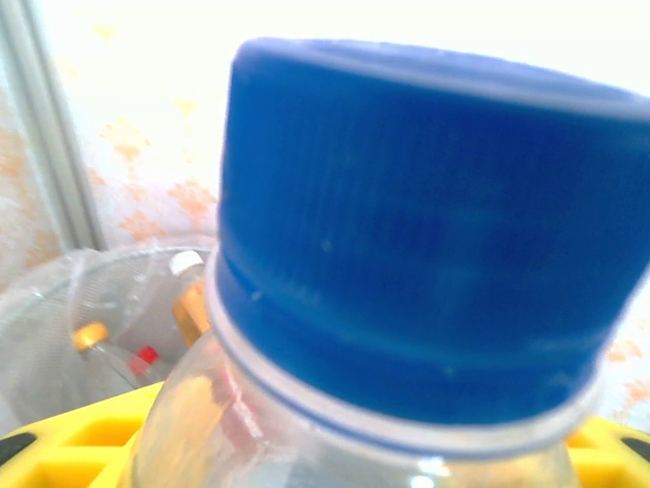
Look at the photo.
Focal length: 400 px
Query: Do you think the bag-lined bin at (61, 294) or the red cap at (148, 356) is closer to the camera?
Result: bag-lined bin
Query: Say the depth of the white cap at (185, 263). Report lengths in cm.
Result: 41.1
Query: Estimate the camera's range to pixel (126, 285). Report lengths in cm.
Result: 39.5
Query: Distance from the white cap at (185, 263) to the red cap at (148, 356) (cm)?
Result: 11.8
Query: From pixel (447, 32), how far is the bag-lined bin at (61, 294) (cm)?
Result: 40.6
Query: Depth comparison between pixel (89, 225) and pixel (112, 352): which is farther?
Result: pixel (89, 225)
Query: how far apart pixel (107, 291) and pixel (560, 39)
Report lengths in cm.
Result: 46.3
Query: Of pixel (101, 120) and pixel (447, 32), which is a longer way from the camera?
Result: pixel (101, 120)
